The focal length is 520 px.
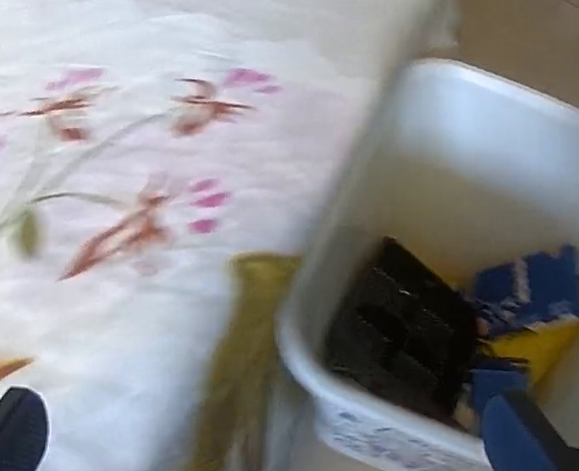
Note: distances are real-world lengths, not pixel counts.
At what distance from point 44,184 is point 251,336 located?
0.354 ft

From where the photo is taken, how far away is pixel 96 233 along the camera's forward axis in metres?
0.19

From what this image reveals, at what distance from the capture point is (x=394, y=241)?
0.41 metres

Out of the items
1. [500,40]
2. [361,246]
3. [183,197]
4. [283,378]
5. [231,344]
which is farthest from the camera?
[500,40]

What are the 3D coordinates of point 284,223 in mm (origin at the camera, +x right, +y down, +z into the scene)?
(-2, -4, 186)

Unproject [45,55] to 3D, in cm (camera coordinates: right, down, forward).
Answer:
(-13.2, -10.0, 25.1)

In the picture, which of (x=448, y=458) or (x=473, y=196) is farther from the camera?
(x=473, y=196)

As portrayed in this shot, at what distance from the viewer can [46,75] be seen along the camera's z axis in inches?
9.46

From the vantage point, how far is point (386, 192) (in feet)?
1.20

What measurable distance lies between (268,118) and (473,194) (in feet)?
0.73

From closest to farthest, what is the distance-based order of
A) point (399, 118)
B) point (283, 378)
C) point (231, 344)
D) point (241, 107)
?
point (231, 344)
point (241, 107)
point (283, 378)
point (399, 118)

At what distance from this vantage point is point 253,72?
231 mm

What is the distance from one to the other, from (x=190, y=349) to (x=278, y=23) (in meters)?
0.17

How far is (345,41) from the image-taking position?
0.24 metres

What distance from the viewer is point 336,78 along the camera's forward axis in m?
0.23

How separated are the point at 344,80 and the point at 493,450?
17.1cm

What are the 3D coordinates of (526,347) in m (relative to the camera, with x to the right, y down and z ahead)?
(0.191, 0.088, 0.382)

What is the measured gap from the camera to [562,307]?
35.5 centimetres

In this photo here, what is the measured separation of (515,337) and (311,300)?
22.5 cm

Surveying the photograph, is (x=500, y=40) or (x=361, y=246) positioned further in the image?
(x=500, y=40)

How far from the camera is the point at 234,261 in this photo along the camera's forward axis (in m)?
0.18

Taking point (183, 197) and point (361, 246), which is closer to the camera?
point (183, 197)

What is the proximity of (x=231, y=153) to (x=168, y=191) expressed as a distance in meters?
0.03
